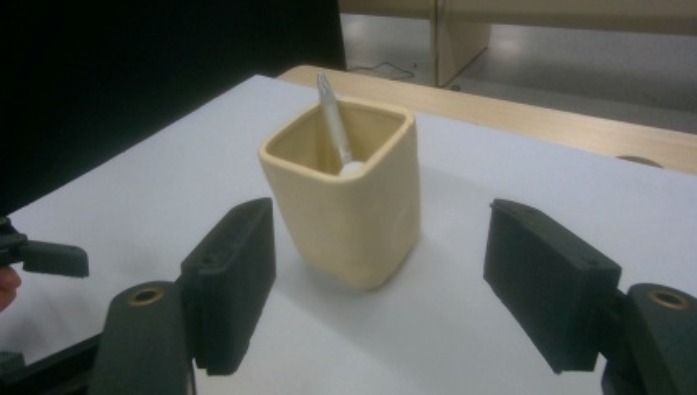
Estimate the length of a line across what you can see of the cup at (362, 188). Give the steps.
Physical size ≈ 9.6 cm
Edge pixels: (284, 219), (416, 168)
Size in the image = √((416 - 284)² + (219 - 168)²) = 142 px
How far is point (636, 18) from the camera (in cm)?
116.7
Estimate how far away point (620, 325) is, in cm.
6.6
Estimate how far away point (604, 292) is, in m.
0.068
